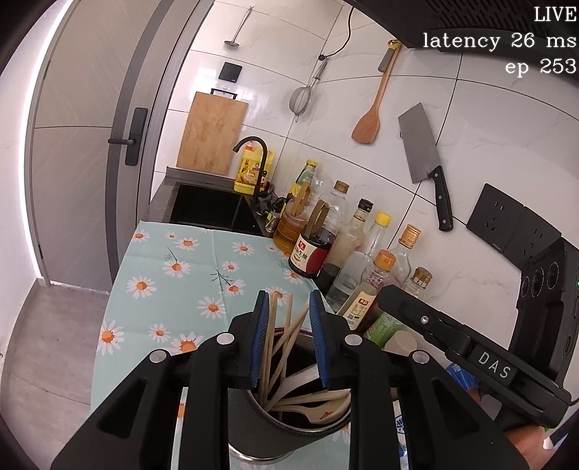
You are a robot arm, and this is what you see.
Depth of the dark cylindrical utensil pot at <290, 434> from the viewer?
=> Approximately 0.107 m
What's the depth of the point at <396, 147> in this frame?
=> Approximately 0.452 m
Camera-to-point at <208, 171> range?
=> Approximately 0.956 m
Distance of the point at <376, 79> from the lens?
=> Approximately 0.500 m
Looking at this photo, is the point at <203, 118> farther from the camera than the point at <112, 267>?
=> Nope
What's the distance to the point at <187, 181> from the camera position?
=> Approximately 0.912 m
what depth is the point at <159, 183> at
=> Approximately 0.913 m
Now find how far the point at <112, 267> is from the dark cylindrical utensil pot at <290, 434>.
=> Approximately 1.425 m
